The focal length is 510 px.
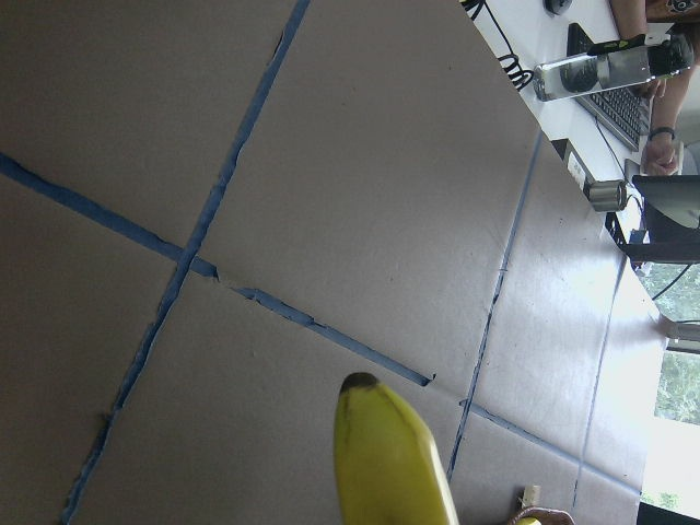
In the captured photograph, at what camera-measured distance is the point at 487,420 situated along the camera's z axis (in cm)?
63.0

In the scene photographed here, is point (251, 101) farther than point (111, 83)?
Yes

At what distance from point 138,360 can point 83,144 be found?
0.134 meters

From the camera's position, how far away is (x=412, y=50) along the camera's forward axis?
50.6cm

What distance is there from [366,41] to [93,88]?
0.827 feet

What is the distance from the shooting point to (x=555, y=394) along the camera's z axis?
774 millimetres

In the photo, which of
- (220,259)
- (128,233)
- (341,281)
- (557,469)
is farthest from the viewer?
(557,469)

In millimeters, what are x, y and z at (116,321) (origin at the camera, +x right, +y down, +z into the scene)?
(-143, 34, 311)

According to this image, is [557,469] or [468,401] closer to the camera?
[468,401]

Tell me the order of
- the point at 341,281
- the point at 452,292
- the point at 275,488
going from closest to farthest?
the point at 275,488 → the point at 341,281 → the point at 452,292

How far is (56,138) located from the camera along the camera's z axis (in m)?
0.285

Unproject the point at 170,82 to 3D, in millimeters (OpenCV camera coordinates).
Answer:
(-117, -119, 331)

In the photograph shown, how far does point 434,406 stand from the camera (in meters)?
0.551

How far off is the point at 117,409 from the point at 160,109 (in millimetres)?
190

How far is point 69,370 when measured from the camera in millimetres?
293

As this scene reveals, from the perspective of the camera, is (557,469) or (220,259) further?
(557,469)

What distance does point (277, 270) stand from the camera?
1.299 ft

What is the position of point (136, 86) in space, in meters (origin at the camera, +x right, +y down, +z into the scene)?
(-0.133, -0.111, 0.315)

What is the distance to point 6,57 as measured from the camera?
267 millimetres

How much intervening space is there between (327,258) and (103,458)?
21.9cm

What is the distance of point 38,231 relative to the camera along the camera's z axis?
0.917ft

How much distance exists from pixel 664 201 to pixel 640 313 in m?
0.240
